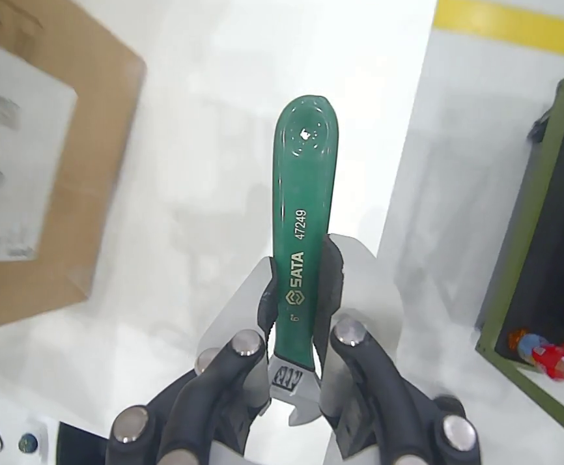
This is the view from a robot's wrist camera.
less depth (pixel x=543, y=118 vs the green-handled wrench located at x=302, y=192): the green-handled wrench located at x=302, y=192
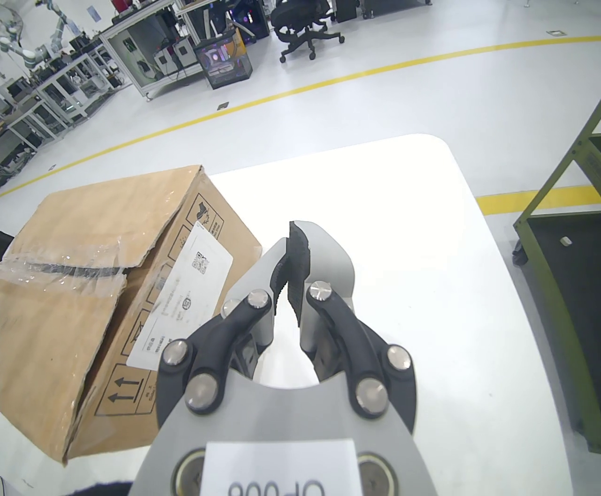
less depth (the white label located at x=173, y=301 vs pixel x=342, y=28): the white label located at x=173, y=301
